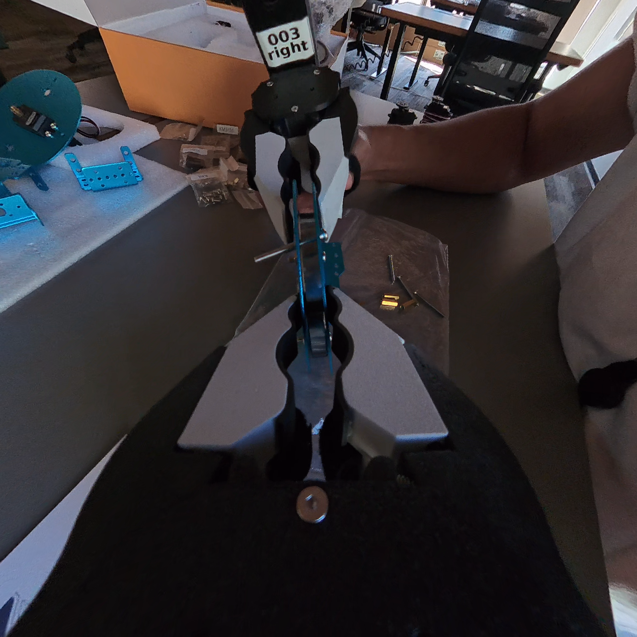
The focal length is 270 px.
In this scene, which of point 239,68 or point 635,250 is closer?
point 635,250

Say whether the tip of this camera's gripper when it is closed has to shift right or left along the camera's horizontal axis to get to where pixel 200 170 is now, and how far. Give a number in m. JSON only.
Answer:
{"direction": "left", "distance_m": 0.141}

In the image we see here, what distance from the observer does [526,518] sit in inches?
2.03

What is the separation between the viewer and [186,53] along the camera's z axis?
1.095ft

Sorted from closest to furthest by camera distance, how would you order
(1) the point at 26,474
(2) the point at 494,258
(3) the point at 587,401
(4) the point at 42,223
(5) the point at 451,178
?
(1) the point at 26,474, (3) the point at 587,401, (4) the point at 42,223, (2) the point at 494,258, (5) the point at 451,178

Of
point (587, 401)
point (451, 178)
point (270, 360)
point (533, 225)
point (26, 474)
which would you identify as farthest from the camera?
point (533, 225)

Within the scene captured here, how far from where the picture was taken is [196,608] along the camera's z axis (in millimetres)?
38

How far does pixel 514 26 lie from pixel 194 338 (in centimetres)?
236.4

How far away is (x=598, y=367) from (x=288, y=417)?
28.5 centimetres

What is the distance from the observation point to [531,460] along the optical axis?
0.632 feet

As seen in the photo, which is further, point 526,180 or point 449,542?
point 526,180

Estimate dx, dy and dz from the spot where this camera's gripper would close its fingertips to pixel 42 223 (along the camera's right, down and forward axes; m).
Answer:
(-0.247, -0.071, 0.086)

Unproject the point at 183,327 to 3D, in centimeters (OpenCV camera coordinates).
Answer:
(-10.7, 0.7, 21.1)

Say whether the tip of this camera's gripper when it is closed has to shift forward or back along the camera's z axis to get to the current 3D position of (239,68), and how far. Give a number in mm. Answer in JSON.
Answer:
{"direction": "forward", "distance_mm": 185}

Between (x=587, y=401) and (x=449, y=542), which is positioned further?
(x=587, y=401)

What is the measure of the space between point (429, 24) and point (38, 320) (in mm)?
2437

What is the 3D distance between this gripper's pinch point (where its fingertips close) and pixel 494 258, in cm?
27.9

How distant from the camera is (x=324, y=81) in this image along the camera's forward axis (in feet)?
0.699

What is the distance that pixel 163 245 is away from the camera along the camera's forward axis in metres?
0.256

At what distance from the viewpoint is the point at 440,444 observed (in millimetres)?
64

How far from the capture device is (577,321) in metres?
0.260

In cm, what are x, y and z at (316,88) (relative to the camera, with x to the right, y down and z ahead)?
(-0.2, -18.3, 21.3)

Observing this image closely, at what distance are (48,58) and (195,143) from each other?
11.095 feet

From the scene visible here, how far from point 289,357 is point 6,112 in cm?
43.0

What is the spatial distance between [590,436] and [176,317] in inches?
13.44

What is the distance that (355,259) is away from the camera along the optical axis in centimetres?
28.5

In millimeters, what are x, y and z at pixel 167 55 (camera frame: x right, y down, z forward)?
(-192, -333, 339)
